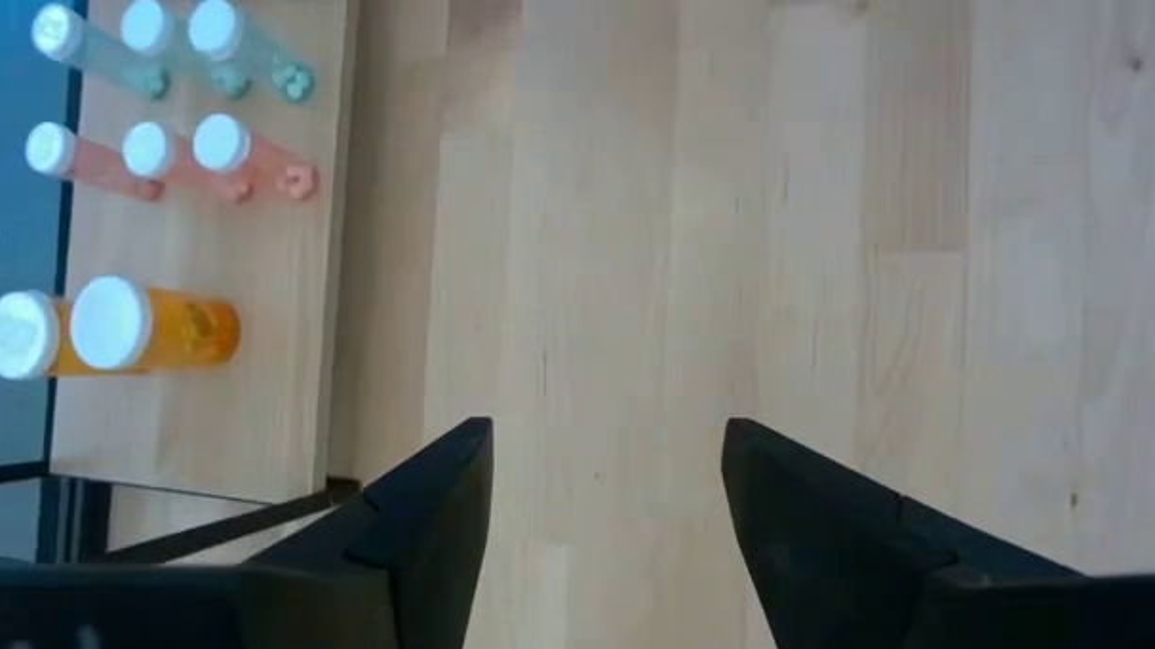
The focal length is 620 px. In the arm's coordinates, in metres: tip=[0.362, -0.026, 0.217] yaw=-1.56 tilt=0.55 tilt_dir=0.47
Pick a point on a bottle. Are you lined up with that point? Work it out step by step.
Bottle: at (65, 37)
Where the gripper would land: (686, 442)
Gap right in the image ≈ -0.302 m
Gap up in the image ≈ 0.210 m
Image right, in the arm's axes = (cos(yaw), sin(yaw)) = (cos(-1.56), sin(-1.56)) = (0.011, -1.000)
Image up, in the arm's axes = (-sin(yaw), cos(yaw)) = (1.000, 0.011)
Move = gap right × image right + gap up × image up = -0.302 × (0.011, -1.000) + 0.210 × (1.000, 0.011) = (0.207, 0.304) m
New position = tip + move = (0.362, -0.026) + (0.207, 0.304) = (0.569, 0.278) m
Distance to move = √(0.207² + 0.304²) = 0.368 m
Lined up (within 0.02 m)? 0.368 ≥ 0.02, so no
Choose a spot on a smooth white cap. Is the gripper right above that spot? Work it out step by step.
Smooth white cap: at (223, 134)
Where the gripper would land: (686, 442)
Gap right in the image ≈ -0.197 m
Gap up in the image ≈ 0.142 m
Image right, in the arm's axes = (cos(yaw), sin(yaw)) = (cos(-1.56), sin(-1.56)) = (0.011, -1.000)
Image up, in the arm's axes = (-sin(yaw), cos(yaw)) = (1.000, 0.011)
Move = gap right × image right + gap up × image up = -0.197 × (0.011, -1.000) + 0.142 × (1.000, 0.011) = (0.140, 0.199) m
New position = tip + move = (0.362, -0.026) + (0.140, 0.199) = (0.502, 0.173) m
Distance to move = √(0.140² + 0.199²) = 0.243 m
Lined up (within 0.02 m)? 0.243 ≥ 0.02, so no
